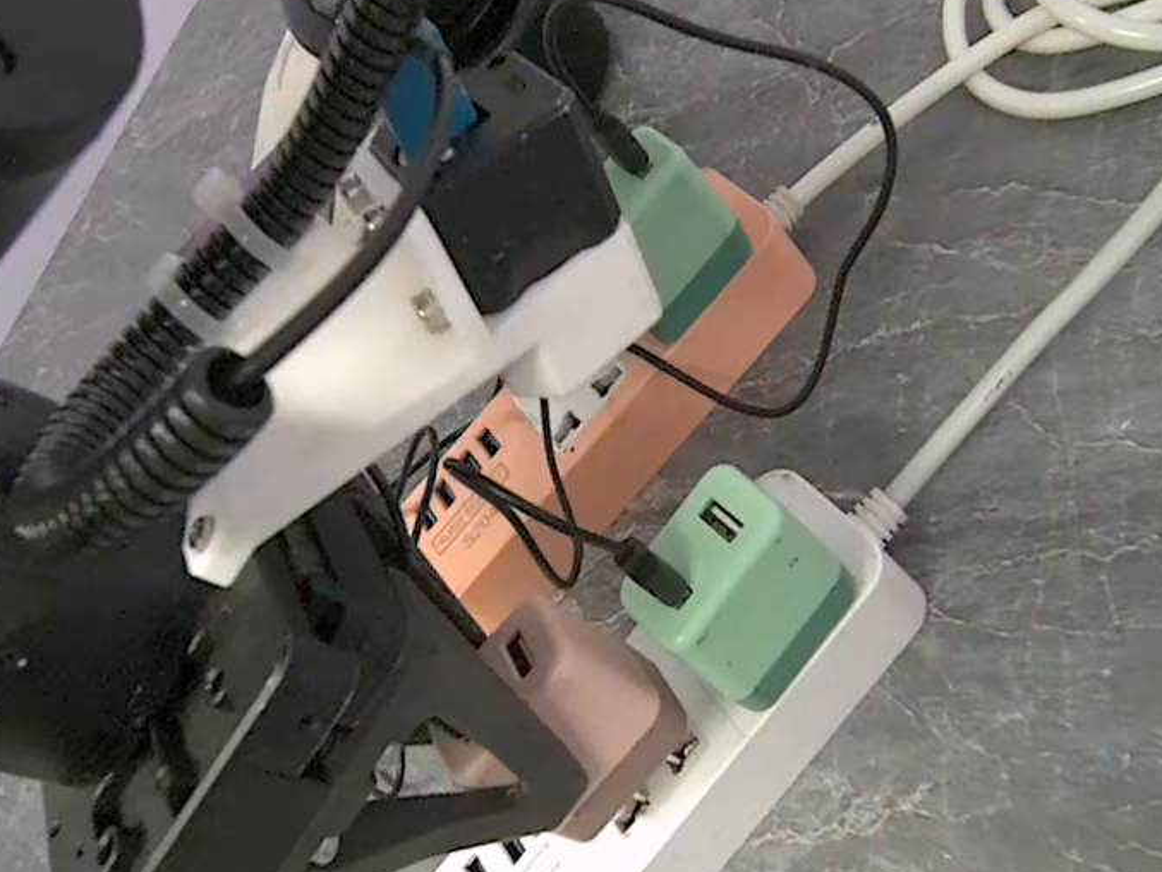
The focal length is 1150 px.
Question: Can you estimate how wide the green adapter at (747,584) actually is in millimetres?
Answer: Approx. 48 mm.

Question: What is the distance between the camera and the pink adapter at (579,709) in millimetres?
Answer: Approx. 248 mm.

